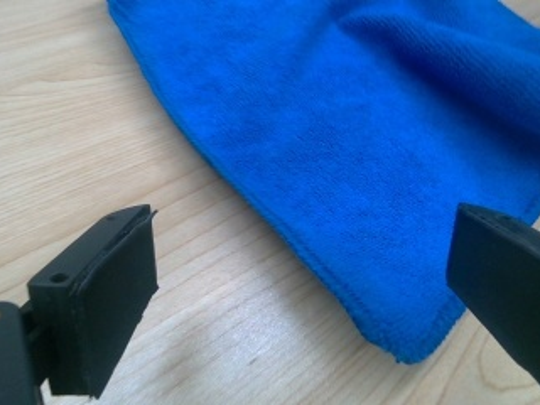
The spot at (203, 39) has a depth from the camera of 0.222 m.
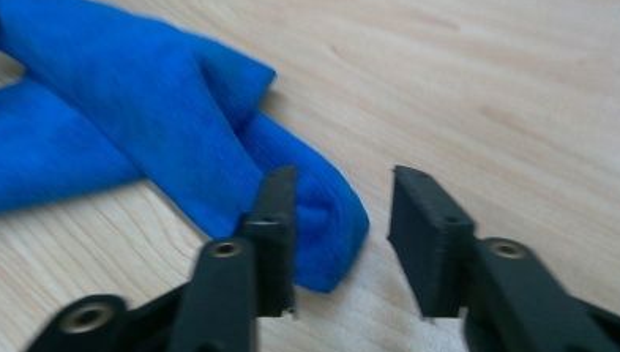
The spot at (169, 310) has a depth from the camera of 0.063 m.
